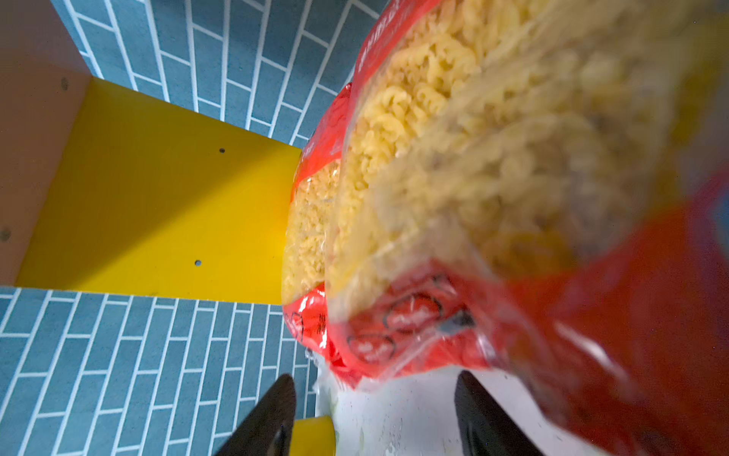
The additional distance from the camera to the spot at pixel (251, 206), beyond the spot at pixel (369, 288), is 21.4 cm.
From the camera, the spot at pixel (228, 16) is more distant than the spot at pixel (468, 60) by 22.3 cm.
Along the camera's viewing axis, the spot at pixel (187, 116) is 29.5 cm out.
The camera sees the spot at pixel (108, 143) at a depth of 25.6 cm.
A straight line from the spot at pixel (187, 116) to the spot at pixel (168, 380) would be 53.5 cm long.
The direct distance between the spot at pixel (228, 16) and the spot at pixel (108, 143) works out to 19.2 cm.
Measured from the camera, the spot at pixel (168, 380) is 54.6 cm away.
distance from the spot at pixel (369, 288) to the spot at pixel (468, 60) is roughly 8.2 cm
